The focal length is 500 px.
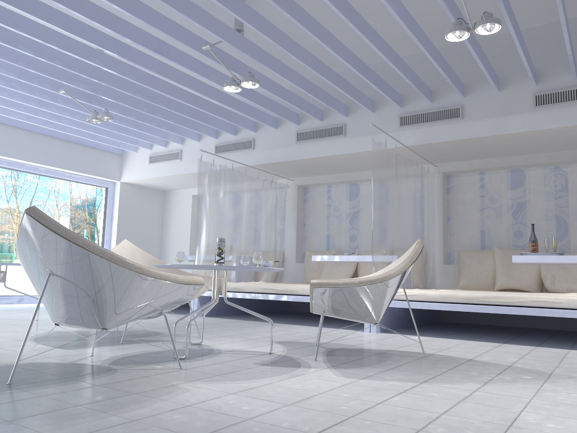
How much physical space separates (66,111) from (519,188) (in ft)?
18.9

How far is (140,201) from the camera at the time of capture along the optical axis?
8.73 metres

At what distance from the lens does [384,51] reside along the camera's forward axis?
4.43 metres

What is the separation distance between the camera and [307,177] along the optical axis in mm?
7545

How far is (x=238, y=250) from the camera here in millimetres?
6465

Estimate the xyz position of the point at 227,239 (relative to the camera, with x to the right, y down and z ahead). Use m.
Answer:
(-0.78, 0.29, 6.36)

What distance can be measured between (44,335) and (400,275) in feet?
8.69

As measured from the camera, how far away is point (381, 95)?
592 cm

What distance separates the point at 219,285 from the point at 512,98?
372 cm

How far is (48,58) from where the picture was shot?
4.76m

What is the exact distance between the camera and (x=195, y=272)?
589cm

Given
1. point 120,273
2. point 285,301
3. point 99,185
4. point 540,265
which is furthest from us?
point 99,185

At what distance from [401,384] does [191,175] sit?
232 inches

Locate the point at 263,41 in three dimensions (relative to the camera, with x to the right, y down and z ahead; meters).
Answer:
(-0.28, -1.95, 5.56)

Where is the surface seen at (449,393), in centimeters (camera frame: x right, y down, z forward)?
(70, 77, 216)

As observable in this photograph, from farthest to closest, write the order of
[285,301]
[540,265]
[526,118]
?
[285,301]
[540,265]
[526,118]

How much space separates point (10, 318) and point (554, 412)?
15.9ft

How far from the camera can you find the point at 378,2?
15.5 ft

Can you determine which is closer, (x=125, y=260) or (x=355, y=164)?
(x=125, y=260)

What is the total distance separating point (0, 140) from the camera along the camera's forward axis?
6.78m

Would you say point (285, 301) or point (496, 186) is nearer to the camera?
point (496, 186)

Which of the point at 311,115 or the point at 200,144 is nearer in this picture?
the point at 311,115

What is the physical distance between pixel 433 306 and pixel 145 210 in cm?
596
